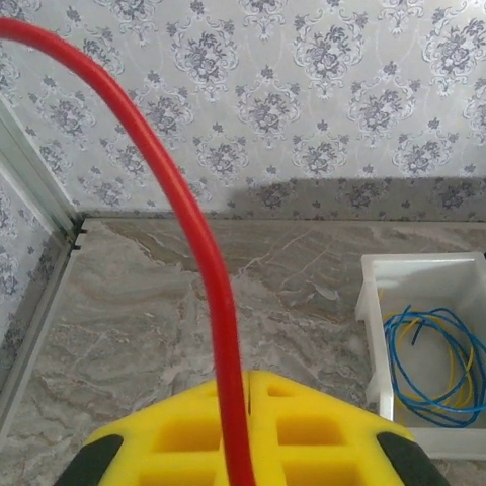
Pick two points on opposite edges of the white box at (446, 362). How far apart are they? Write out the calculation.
True size: about 18.5 cm
Edges: (444, 254), (448, 458)
Size in pixels = sqrt((448 - 444)^2 + (458 - 254)^2) = 204 px
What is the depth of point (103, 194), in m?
0.562
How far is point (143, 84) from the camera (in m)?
0.412
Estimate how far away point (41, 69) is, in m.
0.408
